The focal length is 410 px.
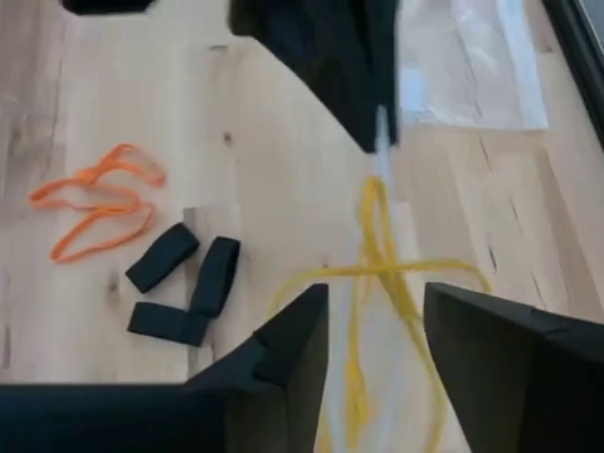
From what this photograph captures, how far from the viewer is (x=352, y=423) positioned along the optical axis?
0.876 feet

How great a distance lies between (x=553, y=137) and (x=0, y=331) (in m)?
0.451

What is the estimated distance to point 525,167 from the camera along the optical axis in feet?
1.077

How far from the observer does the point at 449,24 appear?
0.381 meters

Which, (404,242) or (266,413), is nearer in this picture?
(266,413)

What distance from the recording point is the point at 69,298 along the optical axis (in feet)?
0.983

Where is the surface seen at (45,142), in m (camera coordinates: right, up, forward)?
(-0.204, 0.067, 0.343)

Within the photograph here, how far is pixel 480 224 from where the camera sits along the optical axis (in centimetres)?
31.2

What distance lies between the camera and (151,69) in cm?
36.6

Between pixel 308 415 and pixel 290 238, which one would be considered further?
pixel 290 238

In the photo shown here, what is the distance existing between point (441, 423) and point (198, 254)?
8.16 inches

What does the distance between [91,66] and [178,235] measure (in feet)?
0.623

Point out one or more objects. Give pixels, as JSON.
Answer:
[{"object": "yellow bands", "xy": [398, 292]}]

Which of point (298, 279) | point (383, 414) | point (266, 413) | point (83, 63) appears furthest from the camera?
point (83, 63)

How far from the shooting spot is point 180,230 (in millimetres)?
294

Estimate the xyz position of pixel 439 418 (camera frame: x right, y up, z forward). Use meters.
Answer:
(0.093, -0.130, 0.266)

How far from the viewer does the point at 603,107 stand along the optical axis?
33.1 centimetres

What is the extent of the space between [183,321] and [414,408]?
0.548 feet
